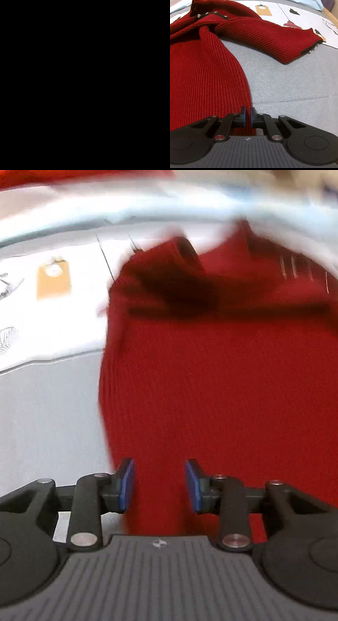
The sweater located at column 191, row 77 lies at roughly 18 centimeters from the camera.
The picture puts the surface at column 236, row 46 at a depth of 23 centimeters.
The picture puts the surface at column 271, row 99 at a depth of 18 centimeters.
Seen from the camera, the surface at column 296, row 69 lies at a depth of 22 centimeters.
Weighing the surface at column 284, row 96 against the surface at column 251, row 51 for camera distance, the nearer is the surface at column 284, row 96.
